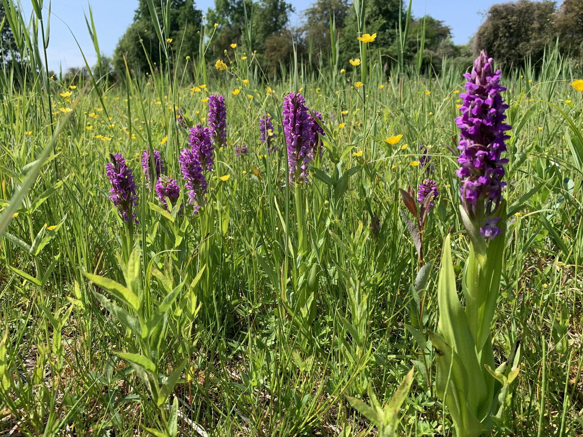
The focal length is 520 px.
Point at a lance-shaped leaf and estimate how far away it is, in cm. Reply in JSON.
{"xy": [460, 332], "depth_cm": 32.3}
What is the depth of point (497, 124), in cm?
32.3
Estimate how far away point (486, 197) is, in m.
0.33
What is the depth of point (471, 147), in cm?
32.8
